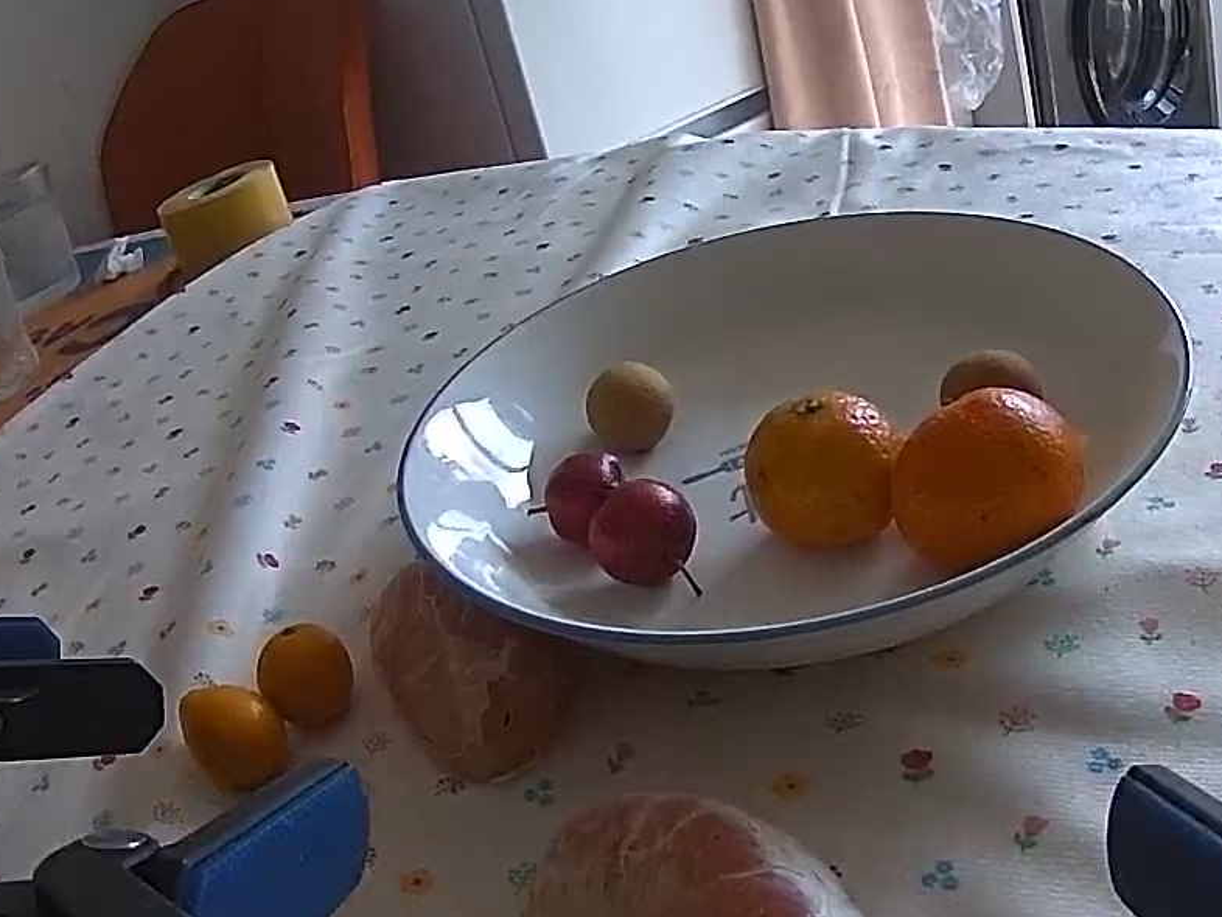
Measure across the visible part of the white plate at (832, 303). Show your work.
Actual span ~ 19.5 cm
Opposite edges: (402, 512), (1187, 376)
Span in pixels = sqrt((1187 - 402)**2 + (512 - 376)**2) = 797 px
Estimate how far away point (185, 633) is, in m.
0.32
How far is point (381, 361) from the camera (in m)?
0.47
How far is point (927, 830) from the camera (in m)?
0.22
